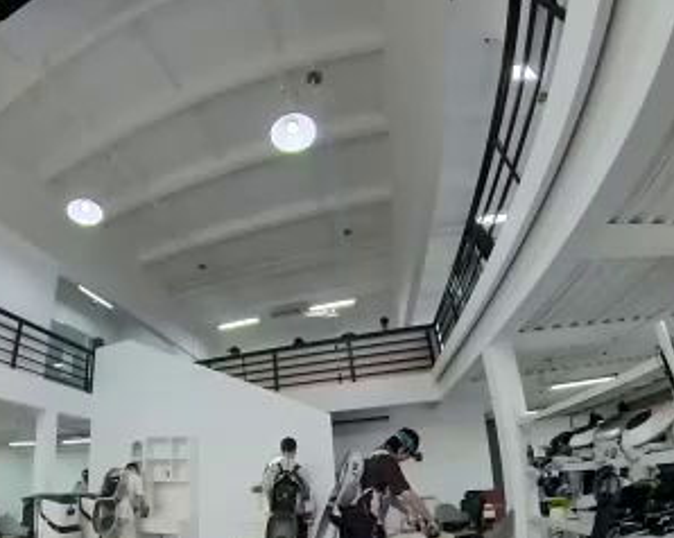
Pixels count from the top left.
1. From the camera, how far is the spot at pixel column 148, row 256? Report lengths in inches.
272.5 in
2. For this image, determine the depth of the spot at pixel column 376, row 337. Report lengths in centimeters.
634.7 cm
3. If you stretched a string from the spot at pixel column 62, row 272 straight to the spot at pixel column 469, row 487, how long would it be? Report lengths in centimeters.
843.6 cm
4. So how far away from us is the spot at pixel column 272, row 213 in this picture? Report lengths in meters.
7.017 m
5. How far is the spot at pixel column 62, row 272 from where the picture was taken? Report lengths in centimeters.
491.6 cm
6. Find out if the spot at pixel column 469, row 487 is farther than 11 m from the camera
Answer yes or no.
No
